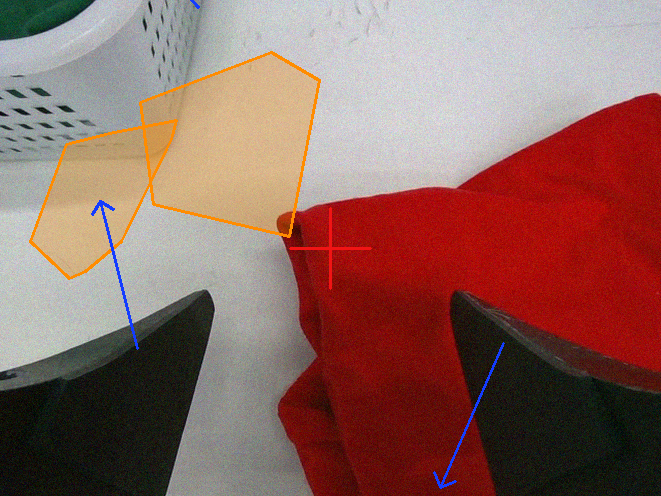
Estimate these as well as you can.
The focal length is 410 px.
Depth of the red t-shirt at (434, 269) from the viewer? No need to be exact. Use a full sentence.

The distance between the camera and the red t-shirt at (434, 269) comes out to 6 inches.

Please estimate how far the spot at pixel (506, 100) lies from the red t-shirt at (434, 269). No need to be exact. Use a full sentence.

The spot at pixel (506, 100) and the red t-shirt at (434, 269) sit about 5 inches from each other.

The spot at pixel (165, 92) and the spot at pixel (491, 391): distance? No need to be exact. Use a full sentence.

The spot at pixel (165, 92) and the spot at pixel (491, 391) sit about 8 inches from each other.

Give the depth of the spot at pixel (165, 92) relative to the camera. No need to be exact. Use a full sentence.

The spot at pixel (165, 92) has a depth from the camera of 8 inches.

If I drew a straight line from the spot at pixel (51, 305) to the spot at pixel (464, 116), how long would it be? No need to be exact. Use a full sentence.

The actual distance between the spot at pixel (51, 305) and the spot at pixel (464, 116) is close to 10 inches.

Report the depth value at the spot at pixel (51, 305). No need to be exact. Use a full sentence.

The depth of the spot at pixel (51, 305) is 8 inches.

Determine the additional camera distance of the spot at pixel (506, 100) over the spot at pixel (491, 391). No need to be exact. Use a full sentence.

Taking the spot at pixel (491, 391) as the reference, the spot at pixel (506, 100) is farther away by 5 inches.

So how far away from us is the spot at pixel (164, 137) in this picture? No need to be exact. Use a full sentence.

The picture puts the spot at pixel (164, 137) at a depth of 9 inches.

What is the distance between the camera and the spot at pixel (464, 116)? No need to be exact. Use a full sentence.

The distance between the camera and the spot at pixel (464, 116) comes out to 9 inches.

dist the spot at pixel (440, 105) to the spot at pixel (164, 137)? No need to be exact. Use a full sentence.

In the real scene, the spot at pixel (440, 105) and the spot at pixel (164, 137) are separated by 6 inches, point to point.

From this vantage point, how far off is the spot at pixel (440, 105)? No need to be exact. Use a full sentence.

The distance between the camera and the spot at pixel (440, 105) comes out to 9 inches.

